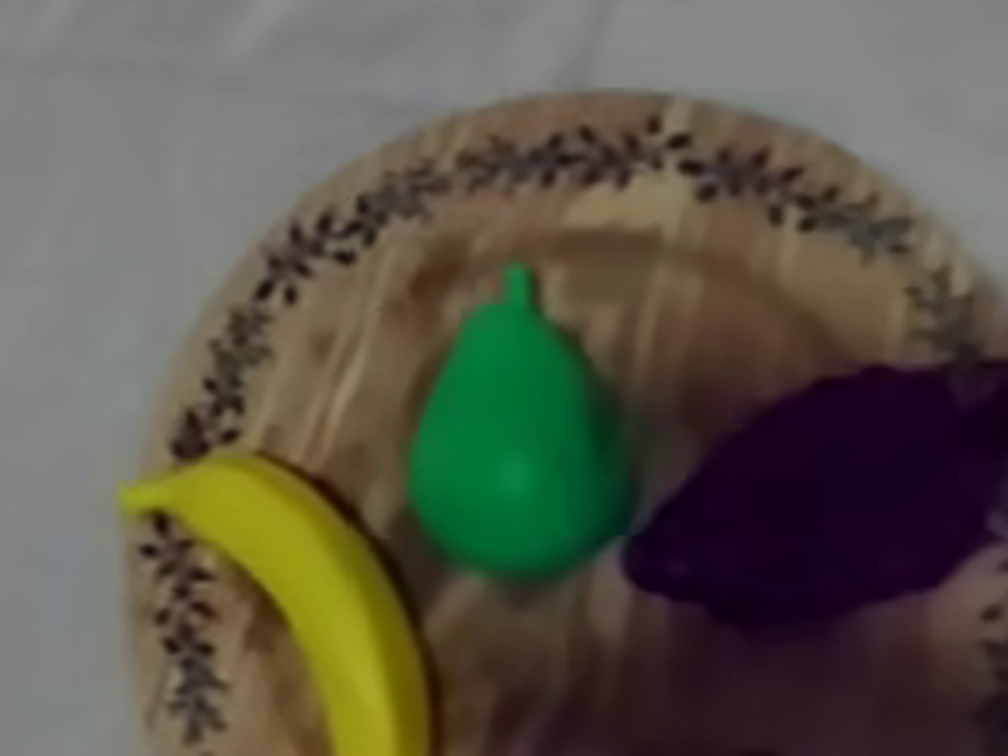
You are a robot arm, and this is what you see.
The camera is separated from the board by four hundred twenty-five millimetres.
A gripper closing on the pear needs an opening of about sixty-five millimetres.
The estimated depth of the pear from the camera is three hundred seventy-nine millimetres.
